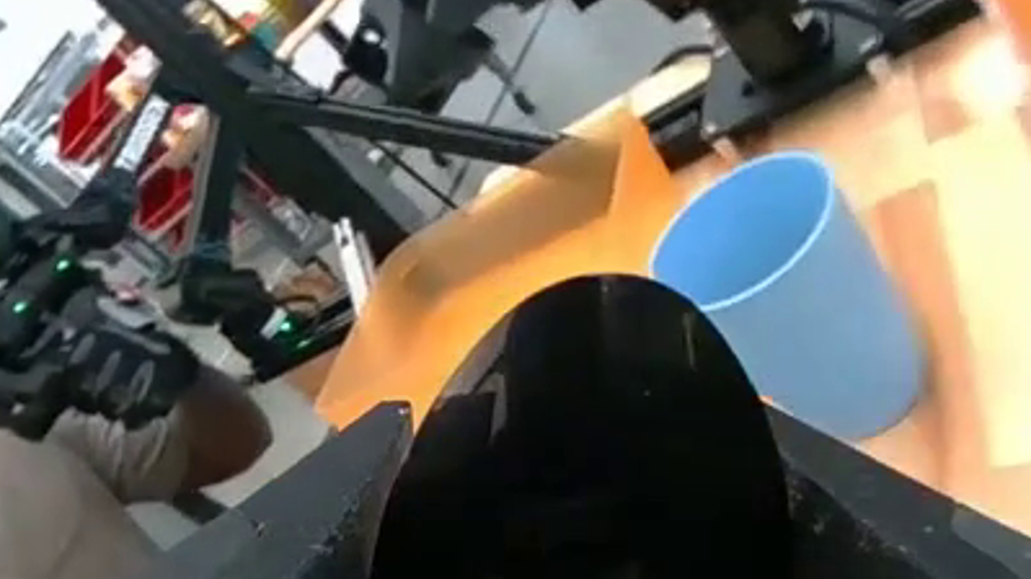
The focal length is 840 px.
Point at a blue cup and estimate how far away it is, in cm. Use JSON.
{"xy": [828, 321], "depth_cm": 29.1}
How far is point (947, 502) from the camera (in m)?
0.07
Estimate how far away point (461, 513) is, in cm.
8.2
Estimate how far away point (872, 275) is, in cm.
29.7
